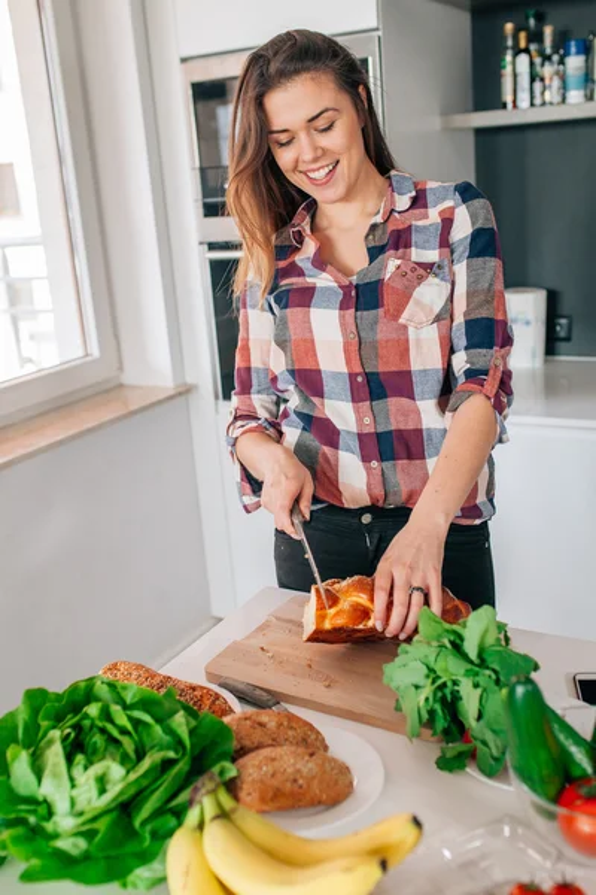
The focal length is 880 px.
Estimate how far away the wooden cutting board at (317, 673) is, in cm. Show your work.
Opposite edges: (205, 669), (406, 724)
Actual span: about 27.2 cm
Apparent span = sqrt((406 - 205)^2 + (724 - 669)^2) = 208 px
Depth = focal length * actual span / apparent span = 880 * 27.2 / 208 = 115.1 cm
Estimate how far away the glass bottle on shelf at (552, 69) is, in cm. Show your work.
Opposite edges: (553, 25), (552, 105)
Actual span: about 20.9 cm
Apparent span = sqrt((553 - 552)^2 + (105 - 25)^2) = 80 px
Depth = focal length * actual span / apparent span = 880 * 20.9 / 80 = 229.9 cm
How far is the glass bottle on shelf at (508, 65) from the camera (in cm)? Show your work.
Opposite edges: (507, 22), (507, 110)
Actual span: about 23.5 cm
Apparent span = 110 - 22 = 88 px
Depth = focal length * actual span / apparent span = 880 * 23.5 / 88 = 235.0 cm
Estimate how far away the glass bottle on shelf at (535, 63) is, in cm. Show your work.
Opposite edges: (535, 9), (535, 106)
Actual span: about 25.9 cm
Apparent span = 106 - 9 = 97 px
Depth = focal length * actual span / apparent span = 880 * 25.9 / 97 = 235.0 cm
